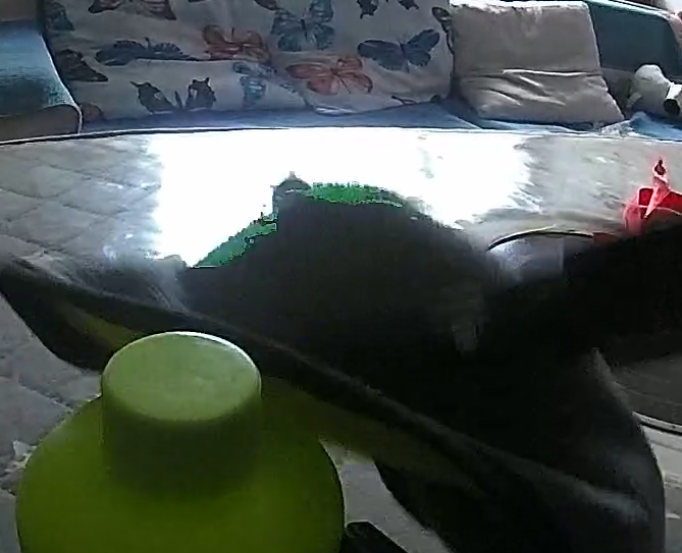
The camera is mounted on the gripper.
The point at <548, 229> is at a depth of 21 inches.
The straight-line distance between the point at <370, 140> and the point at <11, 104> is 30 inches.
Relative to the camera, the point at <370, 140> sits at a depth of 27 inches.
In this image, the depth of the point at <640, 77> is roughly 95 inches.
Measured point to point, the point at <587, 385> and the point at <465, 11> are 83 inches apart.
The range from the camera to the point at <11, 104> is 46 inches.
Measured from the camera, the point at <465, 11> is 82 inches away.
